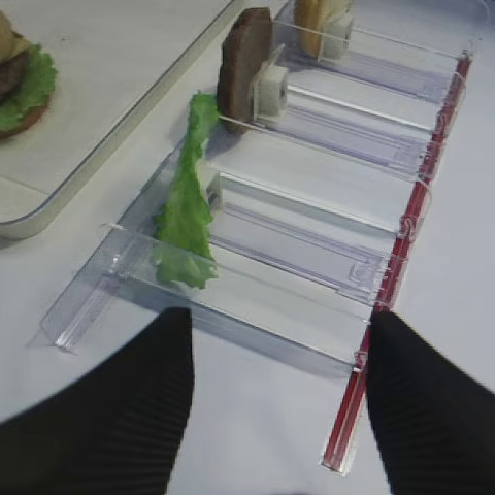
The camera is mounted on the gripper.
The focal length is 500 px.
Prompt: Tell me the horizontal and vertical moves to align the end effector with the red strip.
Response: Move 0.028 m to the right and 0.138 m down.

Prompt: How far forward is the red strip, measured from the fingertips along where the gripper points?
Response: That'd be 0.105 m.

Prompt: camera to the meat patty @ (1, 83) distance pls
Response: Depth: 0.367 m.

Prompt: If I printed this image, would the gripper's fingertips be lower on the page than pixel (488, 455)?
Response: No.

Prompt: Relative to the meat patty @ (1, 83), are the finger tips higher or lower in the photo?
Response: In the photo, the finger tips appear lower than the meat patty @ (1, 83).

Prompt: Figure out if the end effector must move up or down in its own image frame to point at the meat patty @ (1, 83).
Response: Should be up.

